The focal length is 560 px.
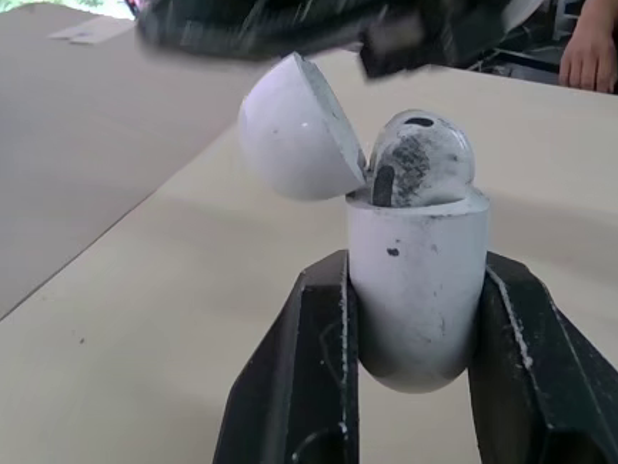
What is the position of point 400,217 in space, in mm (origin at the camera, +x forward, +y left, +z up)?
(71, -12, 2)

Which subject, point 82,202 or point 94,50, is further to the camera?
point 94,50

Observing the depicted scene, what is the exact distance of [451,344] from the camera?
7.6cm

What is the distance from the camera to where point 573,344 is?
66 mm

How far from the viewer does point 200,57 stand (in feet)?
0.389

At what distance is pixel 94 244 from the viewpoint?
0.324 m

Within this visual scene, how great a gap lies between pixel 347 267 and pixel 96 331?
21.4 cm

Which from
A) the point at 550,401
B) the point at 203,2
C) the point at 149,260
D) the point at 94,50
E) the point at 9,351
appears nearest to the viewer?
the point at 550,401

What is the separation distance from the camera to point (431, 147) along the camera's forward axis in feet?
0.246

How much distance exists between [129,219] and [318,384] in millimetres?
304

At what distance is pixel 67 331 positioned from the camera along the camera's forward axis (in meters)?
0.267

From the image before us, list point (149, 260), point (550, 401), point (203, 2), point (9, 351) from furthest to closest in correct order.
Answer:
1. point (149, 260)
2. point (9, 351)
3. point (203, 2)
4. point (550, 401)

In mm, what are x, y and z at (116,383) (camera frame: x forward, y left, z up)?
(241, 80, -63)

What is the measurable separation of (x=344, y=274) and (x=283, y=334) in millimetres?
14

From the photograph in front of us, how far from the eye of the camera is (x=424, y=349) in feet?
0.250

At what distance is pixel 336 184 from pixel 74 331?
8.93 inches

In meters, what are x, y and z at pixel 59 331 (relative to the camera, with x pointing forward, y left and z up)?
(0.267, 0.113, -0.045)

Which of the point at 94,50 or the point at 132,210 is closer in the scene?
the point at 132,210

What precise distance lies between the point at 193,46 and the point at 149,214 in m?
0.247

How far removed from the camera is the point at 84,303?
0.283m

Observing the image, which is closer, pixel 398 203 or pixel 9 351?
pixel 398 203

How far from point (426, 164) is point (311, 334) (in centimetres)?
2.7

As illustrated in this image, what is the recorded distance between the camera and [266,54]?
0.403 feet
